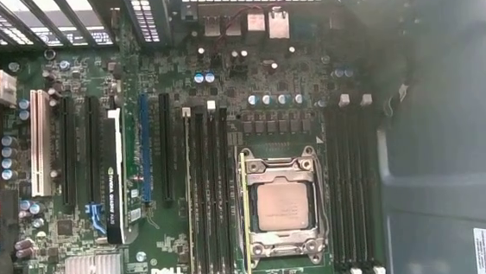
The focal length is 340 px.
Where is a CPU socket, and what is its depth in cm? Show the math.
Position in the image: (285, 190)
Endpoints: (281, 158), (289, 255)
Size in the image = √((289 - 281)² + (255 - 158)²) = 97 px
Physical size ≈ 8.3 cm
Depth = focal length · physical size / size in the image = 340 · 8.3 / 97 = 29.1 cm
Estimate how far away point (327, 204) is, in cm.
30.1
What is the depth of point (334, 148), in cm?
30.3
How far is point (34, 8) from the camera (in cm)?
22.5
